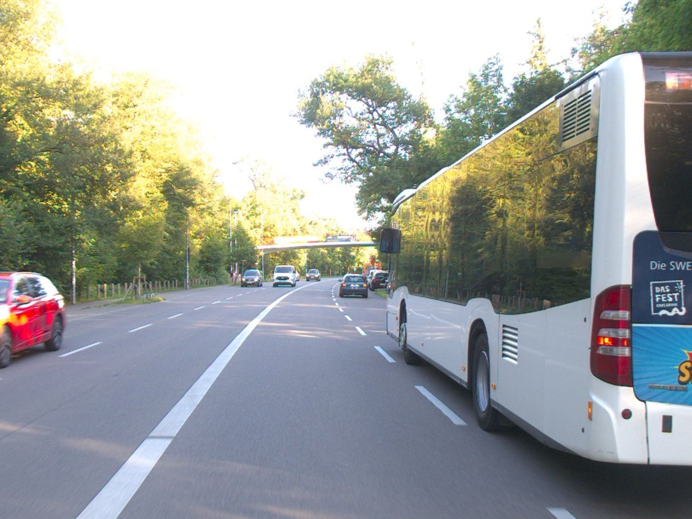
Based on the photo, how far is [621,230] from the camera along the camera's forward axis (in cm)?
522

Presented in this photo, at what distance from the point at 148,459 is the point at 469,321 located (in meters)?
3.99

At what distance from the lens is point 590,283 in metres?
5.32

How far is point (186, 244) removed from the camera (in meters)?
69.6

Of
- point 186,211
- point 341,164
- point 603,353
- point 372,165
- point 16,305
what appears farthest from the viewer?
point 186,211

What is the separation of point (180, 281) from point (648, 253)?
7029 cm

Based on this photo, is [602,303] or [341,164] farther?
[341,164]

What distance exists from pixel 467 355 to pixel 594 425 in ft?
12.6

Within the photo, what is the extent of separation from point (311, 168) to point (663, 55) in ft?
175

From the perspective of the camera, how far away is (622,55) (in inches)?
197

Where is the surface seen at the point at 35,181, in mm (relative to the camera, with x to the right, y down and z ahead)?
(-13466, -3221, 34364)

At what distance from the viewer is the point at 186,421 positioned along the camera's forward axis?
8.20 metres

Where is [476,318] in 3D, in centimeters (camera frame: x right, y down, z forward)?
(139, 60, 869)

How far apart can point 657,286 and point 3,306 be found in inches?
459

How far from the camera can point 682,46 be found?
14.4 ft

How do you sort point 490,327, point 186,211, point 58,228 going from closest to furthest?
point 490,327, point 58,228, point 186,211

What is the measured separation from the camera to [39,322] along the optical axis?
557 inches

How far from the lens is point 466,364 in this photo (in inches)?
361

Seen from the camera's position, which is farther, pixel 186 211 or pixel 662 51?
pixel 186 211

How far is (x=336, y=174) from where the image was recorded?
191 ft

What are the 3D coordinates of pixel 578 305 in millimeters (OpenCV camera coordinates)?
(1561, 294, 5504)

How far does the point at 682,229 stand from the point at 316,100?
177 feet

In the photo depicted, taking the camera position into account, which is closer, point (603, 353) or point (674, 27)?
point (674, 27)
